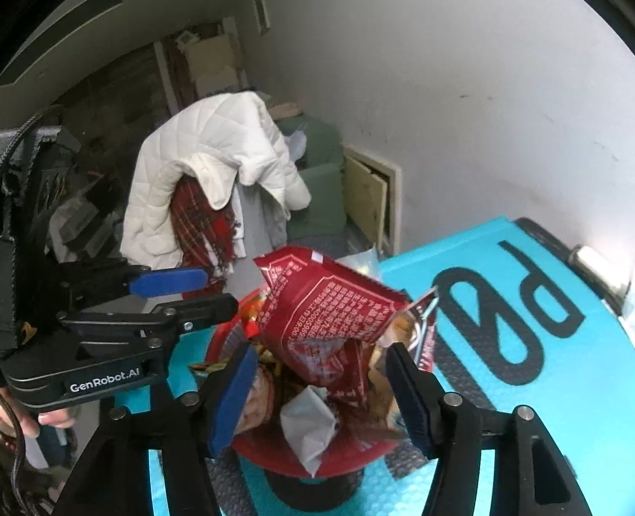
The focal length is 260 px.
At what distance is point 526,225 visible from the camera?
35.7cm

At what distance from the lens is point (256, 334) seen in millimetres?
187

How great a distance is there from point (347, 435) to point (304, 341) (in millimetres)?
74

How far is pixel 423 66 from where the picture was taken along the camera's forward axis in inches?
18.99

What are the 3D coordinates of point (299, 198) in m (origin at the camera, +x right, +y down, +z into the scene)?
(-0.055, -0.182, 0.788)

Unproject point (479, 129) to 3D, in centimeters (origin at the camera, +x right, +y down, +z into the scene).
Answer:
(33.7, -27.9, 43.1)

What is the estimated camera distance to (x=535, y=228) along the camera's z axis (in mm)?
352

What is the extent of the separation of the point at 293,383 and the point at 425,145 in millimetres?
675

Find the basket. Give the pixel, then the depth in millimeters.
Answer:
[349,456], 126 millimeters

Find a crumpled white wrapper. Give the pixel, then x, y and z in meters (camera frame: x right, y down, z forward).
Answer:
(308, 426), at (-0.006, 0.096, 0.129)

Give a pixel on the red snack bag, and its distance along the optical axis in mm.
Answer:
(327,311), 121 mm

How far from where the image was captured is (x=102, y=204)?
7.286 feet

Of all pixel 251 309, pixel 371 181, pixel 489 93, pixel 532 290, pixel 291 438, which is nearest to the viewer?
pixel 291 438

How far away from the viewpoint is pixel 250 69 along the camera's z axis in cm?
214.1

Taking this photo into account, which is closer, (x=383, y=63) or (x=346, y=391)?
(x=346, y=391)

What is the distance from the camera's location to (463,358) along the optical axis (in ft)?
0.701

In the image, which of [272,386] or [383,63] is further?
[383,63]

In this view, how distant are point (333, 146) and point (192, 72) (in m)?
2.200

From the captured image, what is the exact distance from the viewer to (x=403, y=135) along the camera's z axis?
687 millimetres

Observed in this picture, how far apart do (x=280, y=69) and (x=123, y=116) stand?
2437 mm
